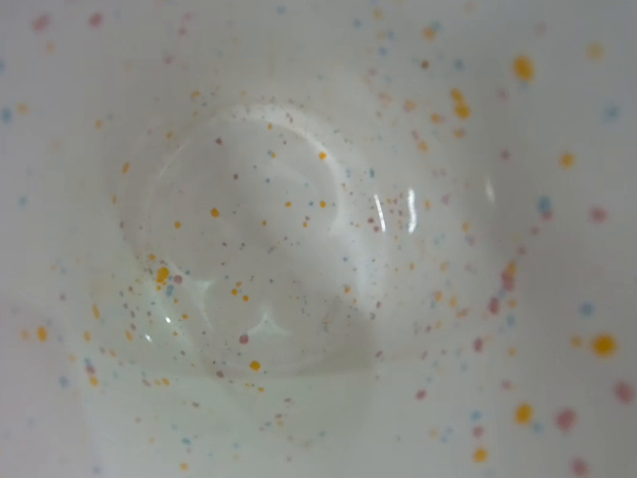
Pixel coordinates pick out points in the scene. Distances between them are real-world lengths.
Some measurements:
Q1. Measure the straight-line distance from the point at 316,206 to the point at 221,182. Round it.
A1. 0.03m

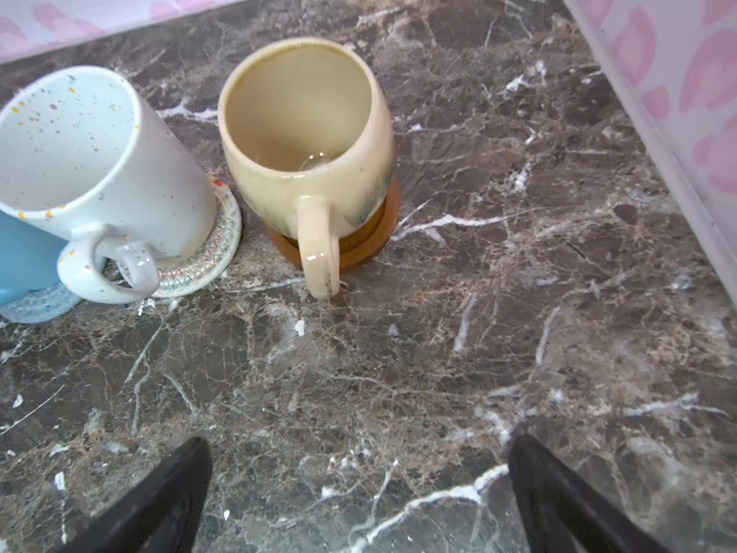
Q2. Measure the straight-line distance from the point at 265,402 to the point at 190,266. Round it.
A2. 0.12m

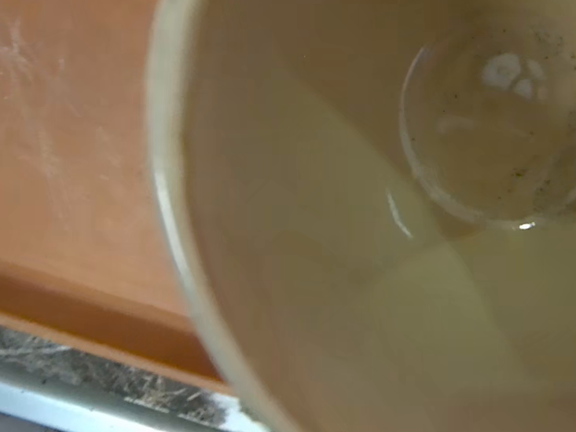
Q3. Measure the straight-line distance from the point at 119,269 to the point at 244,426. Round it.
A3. 0.06m

